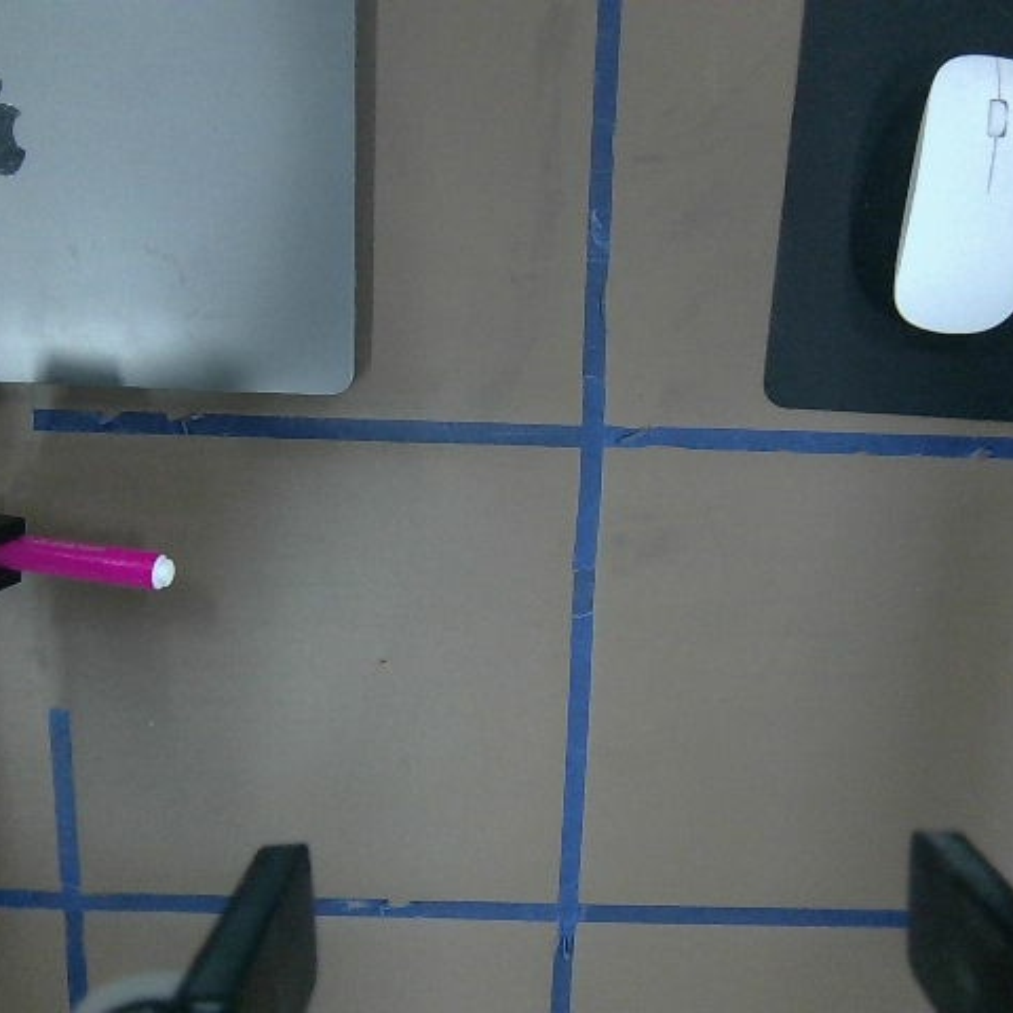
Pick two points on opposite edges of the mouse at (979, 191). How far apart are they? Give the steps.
True size: about 11.2 cm
Opposite edges: (951, 333), (1006, 60)
Size in pixels = sqrt((1006 - 951)^2 + (333 - 60)^2) = 278 px
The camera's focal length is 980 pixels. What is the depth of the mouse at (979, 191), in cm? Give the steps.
Depth = focal length * true size / size in pixels = 980 * 11.2 / 278 = 39.5 cm
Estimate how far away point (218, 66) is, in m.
0.40
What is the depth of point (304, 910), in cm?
14.0
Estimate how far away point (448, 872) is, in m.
0.48
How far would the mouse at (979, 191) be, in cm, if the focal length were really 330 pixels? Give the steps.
Depth = focal length * true size / size in pixels = 330 * 11.2 / 278 = 13.3 cm
